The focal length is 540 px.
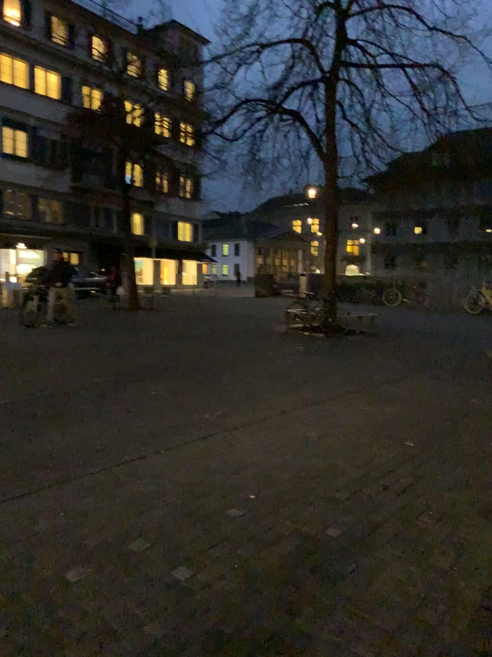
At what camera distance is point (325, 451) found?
409 centimetres

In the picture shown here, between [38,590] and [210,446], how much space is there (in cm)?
201

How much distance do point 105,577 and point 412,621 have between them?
1.26 meters

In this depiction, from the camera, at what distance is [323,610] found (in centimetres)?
213

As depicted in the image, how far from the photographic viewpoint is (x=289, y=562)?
2484mm

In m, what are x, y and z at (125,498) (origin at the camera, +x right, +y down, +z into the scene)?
(-0.68, 1.01, 3.11)

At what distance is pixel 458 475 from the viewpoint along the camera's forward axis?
3.66 m

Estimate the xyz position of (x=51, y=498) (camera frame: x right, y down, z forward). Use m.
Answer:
(-1.10, 1.00, 3.08)

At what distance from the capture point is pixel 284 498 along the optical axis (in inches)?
126

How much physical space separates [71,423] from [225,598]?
2743 mm

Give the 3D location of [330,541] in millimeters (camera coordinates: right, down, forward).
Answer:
(425, 1091, 2693)

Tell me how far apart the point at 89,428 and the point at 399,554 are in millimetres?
2738

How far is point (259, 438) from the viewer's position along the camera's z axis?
4.37 meters

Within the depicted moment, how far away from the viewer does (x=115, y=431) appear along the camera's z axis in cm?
440

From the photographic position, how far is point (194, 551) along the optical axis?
2541mm

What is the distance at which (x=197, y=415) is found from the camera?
4996 millimetres
